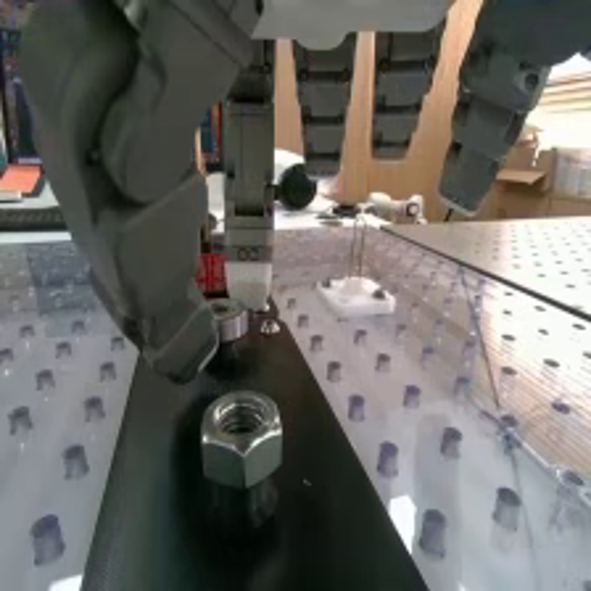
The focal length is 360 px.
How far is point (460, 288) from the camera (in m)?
0.252
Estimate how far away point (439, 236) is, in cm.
41.5
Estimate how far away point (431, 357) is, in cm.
16.9
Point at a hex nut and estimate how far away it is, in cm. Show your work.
Position in the image: (257, 447)
Endpoints: (201, 439), (280, 439)
Size in pixels = 280 - 201 = 79 px
Actual size ≈ 1.8 cm
Depth = focal length × actual size / size in pixels = 360 × 1.8 / 79 = 8.2 cm
